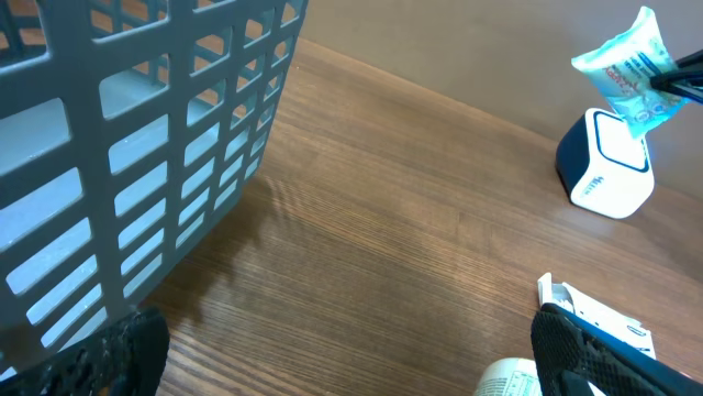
Measure how far point (x=613, y=79) and point (x=55, y=68) are from each other. Use centimetres. Format: JSON
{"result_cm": 48.9}

Which one is deeper in the image, point (x=104, y=271) or point (x=272, y=218)? Format: JSON
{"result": "point (x=272, y=218)"}

What depth would a depth sensor at the camera report for point (x=577, y=293)? Use centimetres. Format: JSON
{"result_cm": 30.7}

How much distance separates the camera from point (x=481, y=199)? Use centimetres. Format: JSON
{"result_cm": 40.6}

